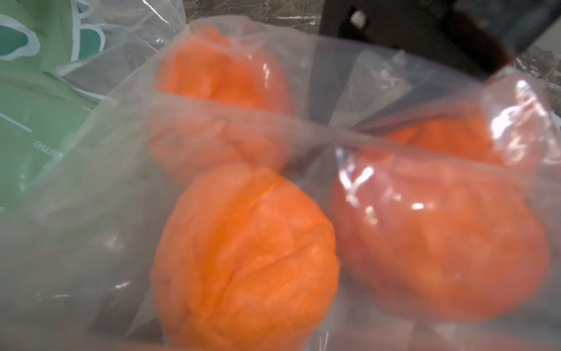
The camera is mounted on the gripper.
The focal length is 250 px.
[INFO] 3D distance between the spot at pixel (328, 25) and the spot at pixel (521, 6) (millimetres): 57
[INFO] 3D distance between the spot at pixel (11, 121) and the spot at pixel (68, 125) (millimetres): 19
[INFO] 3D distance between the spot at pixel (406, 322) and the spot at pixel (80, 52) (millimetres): 250
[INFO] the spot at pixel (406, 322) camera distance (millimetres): 98
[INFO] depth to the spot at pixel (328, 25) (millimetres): 101
